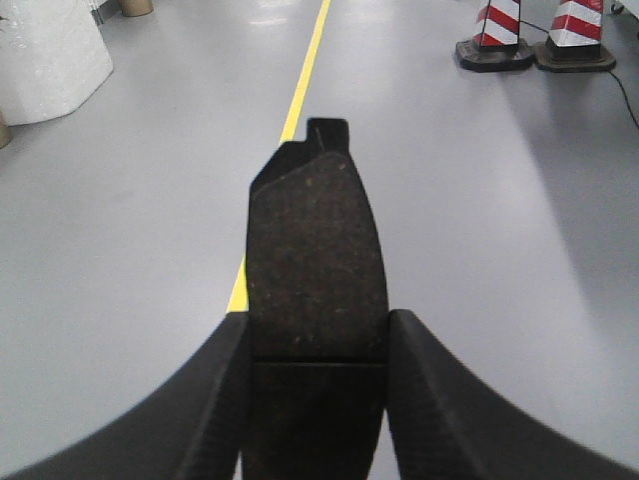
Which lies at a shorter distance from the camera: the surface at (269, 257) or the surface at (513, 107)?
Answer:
the surface at (269, 257)
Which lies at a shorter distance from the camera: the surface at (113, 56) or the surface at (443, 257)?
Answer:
the surface at (443, 257)
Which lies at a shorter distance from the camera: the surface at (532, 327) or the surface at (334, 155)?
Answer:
the surface at (334, 155)
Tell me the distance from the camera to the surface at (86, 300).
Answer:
about 155 centimetres
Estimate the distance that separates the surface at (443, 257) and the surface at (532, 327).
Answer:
about 34 centimetres
